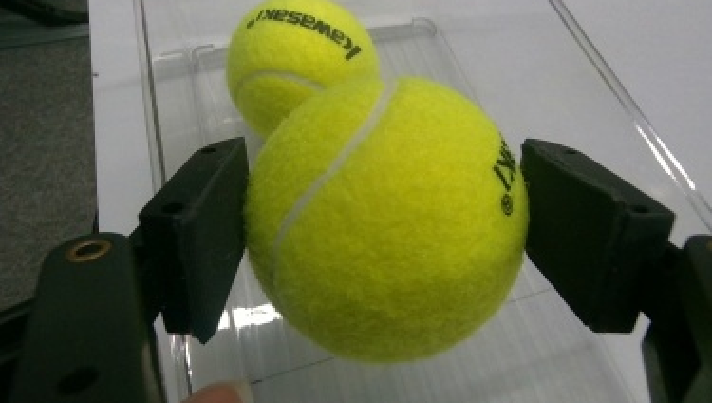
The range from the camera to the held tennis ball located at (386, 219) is 82 millimeters.
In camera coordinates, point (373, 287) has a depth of 83 millimeters.
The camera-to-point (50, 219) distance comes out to 852 millimeters.
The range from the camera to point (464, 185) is 84 millimeters.
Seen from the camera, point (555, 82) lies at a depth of 242 millimeters.
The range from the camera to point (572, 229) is 88 millimeters.
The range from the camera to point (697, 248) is 70 millimeters.
